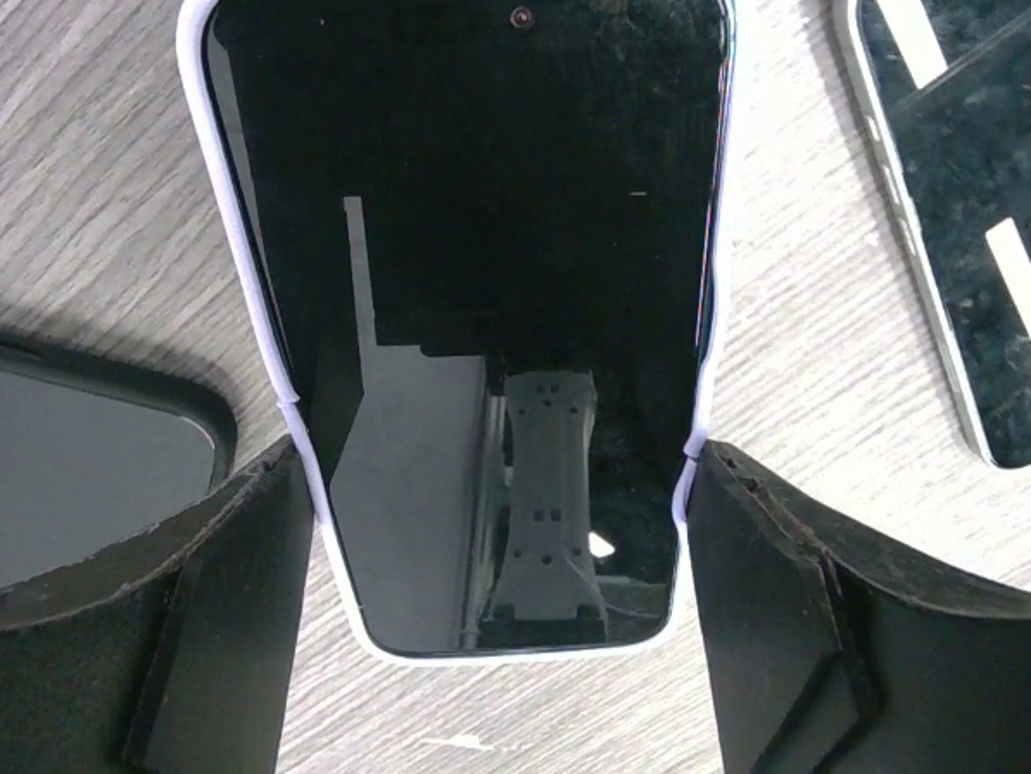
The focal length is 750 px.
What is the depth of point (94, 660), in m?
0.065
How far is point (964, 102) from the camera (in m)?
0.155
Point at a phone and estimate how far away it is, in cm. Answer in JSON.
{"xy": [460, 107], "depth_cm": 9.9}
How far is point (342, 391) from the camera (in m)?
0.124
